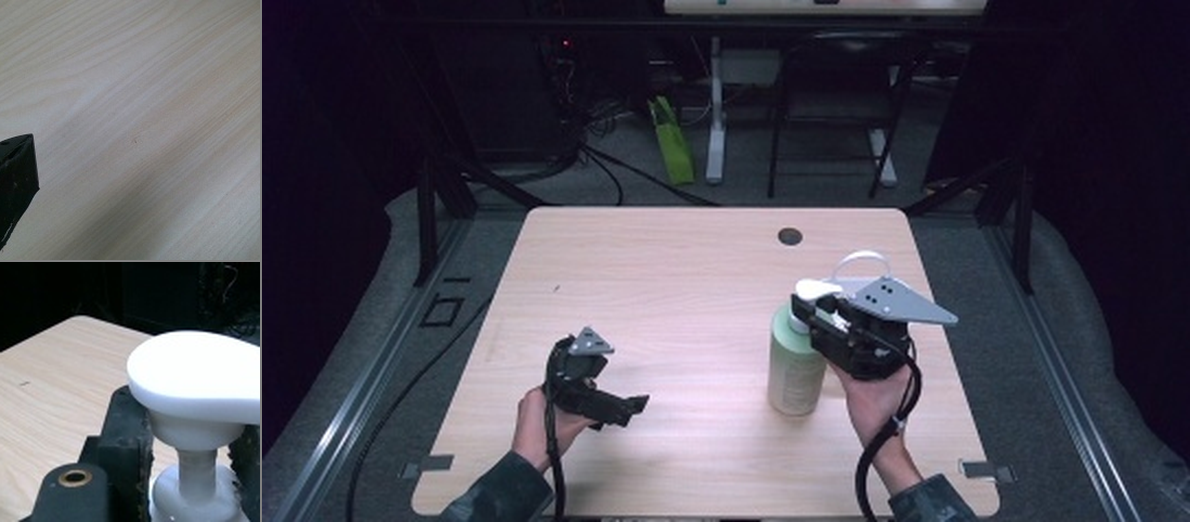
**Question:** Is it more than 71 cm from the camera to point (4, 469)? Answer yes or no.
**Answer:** No

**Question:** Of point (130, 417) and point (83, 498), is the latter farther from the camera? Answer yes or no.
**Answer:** No

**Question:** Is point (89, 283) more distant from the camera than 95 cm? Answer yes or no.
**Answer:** Yes

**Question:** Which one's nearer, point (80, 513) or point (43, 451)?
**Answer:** Point (80, 513)

